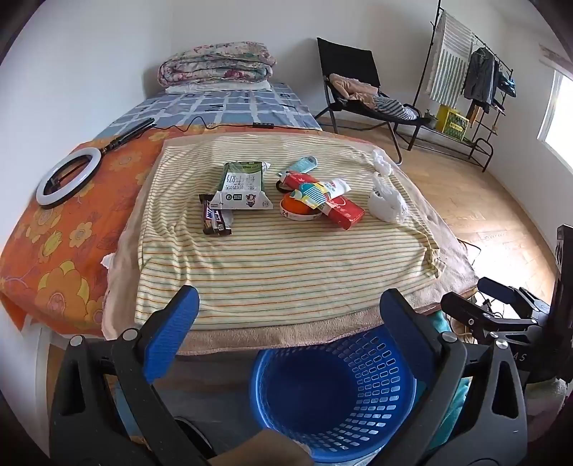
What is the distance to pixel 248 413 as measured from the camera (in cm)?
34.4

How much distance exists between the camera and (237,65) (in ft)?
3.38

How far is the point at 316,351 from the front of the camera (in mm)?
430

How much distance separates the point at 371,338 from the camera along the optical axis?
325 mm

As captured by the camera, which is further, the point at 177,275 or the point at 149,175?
the point at 149,175

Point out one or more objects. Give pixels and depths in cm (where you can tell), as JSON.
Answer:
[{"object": "brown snack wrapper", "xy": [215, 219], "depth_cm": 31.1}, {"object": "teal tube", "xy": [304, 165], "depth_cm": 45.6}, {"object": "white tube", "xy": [335, 186], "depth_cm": 35.3}, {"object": "blue perforated basket", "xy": [365, 376], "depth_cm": 35.2}, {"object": "ring light", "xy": [70, 176]}, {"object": "red box", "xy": [337, 210], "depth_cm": 32.8}]

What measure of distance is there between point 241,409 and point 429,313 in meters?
0.42

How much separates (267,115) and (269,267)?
713 mm

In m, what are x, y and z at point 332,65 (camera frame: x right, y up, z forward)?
(0.343, 1.206, 1.313)

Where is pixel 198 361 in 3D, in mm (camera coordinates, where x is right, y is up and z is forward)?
(-208, -317, 415)

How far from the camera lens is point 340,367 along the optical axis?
1.359 ft

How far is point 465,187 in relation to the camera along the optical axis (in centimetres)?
136.6

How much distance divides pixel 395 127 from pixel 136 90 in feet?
6.97

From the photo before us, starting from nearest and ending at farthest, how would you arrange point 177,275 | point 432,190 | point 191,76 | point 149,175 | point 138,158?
point 177,275
point 149,175
point 138,158
point 191,76
point 432,190

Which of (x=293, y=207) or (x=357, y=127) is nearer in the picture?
(x=293, y=207)

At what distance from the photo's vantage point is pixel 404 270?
31.0 cm

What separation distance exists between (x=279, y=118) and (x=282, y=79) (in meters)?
1.10

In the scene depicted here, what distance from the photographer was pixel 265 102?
95.4 centimetres
